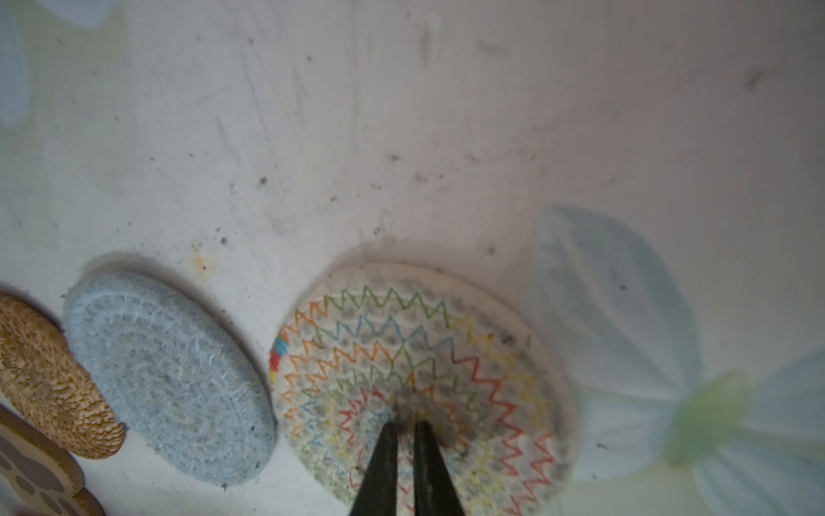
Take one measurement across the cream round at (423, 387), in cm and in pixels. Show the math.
Actual span ≈ 10.2 cm
Opposite edges: (270, 374), (572, 401)
Span in the image = √((572 − 270)² + (401 − 374)²) = 303 px
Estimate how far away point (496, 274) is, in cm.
7.7
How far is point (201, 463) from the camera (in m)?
0.144
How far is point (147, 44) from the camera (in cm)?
8.1
